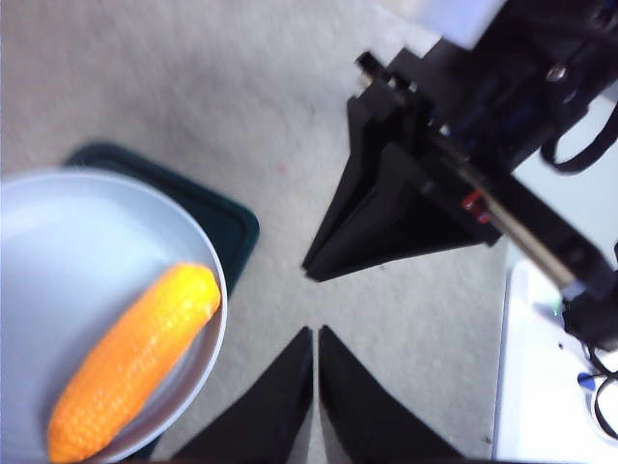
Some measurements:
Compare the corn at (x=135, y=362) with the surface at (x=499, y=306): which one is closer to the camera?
corn at (x=135, y=362)
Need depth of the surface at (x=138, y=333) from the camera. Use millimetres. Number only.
275
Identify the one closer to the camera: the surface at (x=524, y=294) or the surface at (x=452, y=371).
surface at (x=452, y=371)
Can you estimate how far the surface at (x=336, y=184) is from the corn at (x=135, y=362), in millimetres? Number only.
249
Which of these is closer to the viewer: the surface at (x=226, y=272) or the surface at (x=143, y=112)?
surface at (x=226, y=272)
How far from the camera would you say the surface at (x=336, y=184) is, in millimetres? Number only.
437
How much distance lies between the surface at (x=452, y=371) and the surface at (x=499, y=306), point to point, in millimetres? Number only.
91
